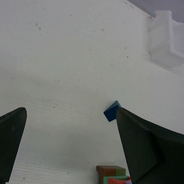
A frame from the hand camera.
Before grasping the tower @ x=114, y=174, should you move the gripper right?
yes
